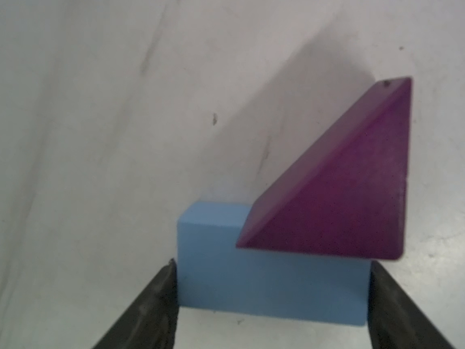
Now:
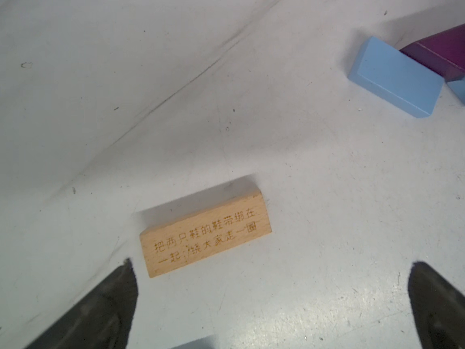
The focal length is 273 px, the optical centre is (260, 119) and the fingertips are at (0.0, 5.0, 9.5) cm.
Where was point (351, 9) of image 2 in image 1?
[149, 146]
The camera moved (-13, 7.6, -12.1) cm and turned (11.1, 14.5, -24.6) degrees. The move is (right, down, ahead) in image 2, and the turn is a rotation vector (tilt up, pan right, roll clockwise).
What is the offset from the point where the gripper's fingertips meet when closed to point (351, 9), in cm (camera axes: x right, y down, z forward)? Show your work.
In image 1: (149, 146)
Lens distortion: small
Without the rotation = (149, 146) rotated by (-11.1, -14.5, 24.6) degrees = (41, 133)
Shift in x = 41 − 351 = -310 px
Pixels from centre = 41 − 260 = -219 px
Depth = (focal length × move right − pixels from centre × move ahead) ÷ shift = (273 × (-13) − (-219) × (-12.1)) ÷ (-310) = (-3549 − 2649.9) ÷ (-310) = -6198.9 ÷ (-310) = 20.0 cm
Right of the camera ≈ 6.6 cm
Down from the camera ≈ -7.5 cm
From the fingertips = (right, down, depth) − fingertips = (6.6, -7.5, 20.0) − (0.0, 5.0, 9.5) = (6.6, -12.5, 10.5) cm
Between the fingers? no
